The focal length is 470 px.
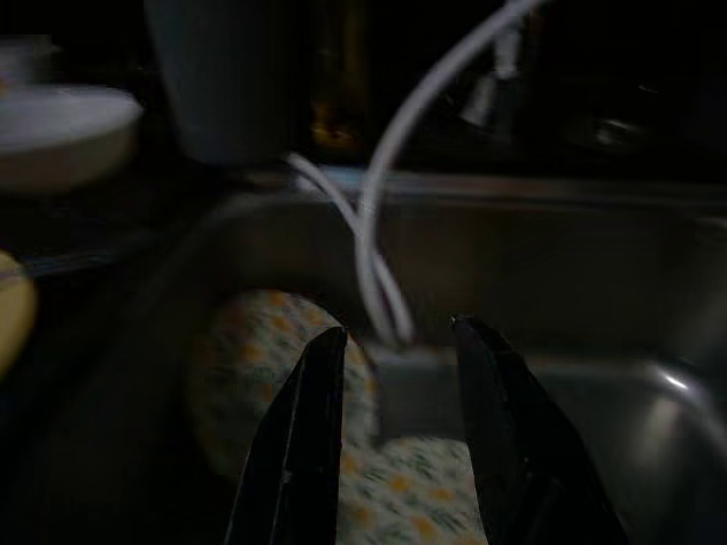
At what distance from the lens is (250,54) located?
353 mm

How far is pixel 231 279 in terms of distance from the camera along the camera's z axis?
0.392m

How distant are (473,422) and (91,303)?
0.238 m

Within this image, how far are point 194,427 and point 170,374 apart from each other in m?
0.044

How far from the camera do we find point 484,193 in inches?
15.51

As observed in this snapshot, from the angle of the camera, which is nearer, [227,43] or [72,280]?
[72,280]

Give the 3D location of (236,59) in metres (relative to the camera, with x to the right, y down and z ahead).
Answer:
(-0.099, -0.166, 0.351)

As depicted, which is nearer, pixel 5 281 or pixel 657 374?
pixel 5 281

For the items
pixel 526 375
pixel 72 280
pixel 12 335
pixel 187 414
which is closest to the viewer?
pixel 526 375

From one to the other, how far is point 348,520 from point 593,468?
0.334 meters

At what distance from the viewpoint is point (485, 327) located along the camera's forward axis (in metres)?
0.102

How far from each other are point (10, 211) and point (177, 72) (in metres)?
0.160

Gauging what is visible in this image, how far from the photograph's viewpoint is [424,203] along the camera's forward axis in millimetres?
401

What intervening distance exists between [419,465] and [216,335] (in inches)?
7.95

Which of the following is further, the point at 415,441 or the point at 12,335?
the point at 415,441

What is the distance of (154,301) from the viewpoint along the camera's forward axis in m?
0.298

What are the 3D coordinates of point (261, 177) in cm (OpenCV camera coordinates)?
(-9.3, -8.7, 41.4)

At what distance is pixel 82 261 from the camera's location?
0.258 meters

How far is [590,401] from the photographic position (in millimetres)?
428

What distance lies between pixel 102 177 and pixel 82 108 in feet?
0.299

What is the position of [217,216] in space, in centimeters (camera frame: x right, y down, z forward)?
(-12.2, -4.7, 38.0)

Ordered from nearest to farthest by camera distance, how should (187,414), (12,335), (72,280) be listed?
(12,335)
(72,280)
(187,414)

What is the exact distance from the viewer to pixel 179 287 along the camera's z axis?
0.330 meters
